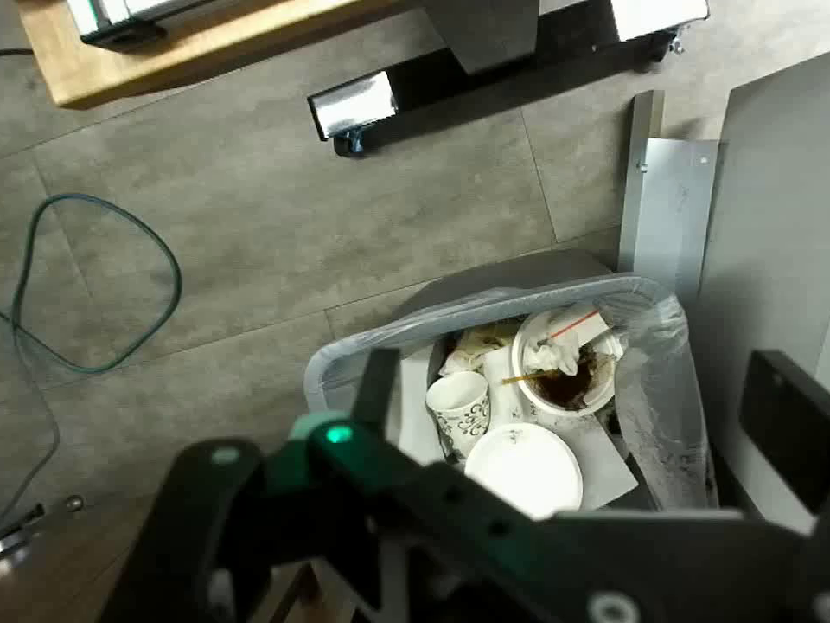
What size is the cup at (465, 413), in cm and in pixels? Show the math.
Real size ≈ 10.3 cm
Endpoints: (448, 373), (477, 441)
Apparent size = √((477 − 448)² + (441 − 373)²) = 74 px
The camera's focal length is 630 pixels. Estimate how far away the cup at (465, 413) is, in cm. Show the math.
Depth = focal length × real size ÷ apparent size = 630 × 10.3 ÷ 74 = 87.7 cm
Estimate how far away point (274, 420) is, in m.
1.300
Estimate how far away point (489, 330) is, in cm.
87.7
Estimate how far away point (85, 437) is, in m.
1.357
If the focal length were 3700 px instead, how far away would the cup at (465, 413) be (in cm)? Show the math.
Depth = focal length × real size ÷ apparent size = 3700 × 10.3 ÷ 74 = 515.0 cm
